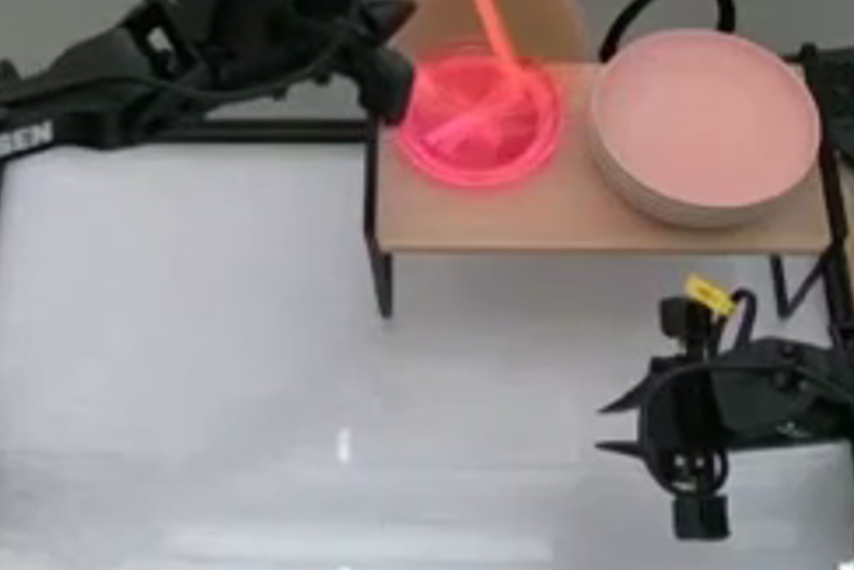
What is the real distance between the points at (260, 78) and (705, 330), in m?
0.38
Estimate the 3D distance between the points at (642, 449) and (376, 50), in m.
0.36
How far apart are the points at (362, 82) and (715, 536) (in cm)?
41.9
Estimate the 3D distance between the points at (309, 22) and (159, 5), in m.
0.11
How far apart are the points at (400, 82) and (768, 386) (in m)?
0.33
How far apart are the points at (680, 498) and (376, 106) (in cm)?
36.0
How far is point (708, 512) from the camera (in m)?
0.80
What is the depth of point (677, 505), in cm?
80.4
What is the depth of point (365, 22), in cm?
84.1
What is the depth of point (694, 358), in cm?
84.9
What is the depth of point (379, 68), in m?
0.80
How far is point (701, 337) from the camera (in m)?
0.84
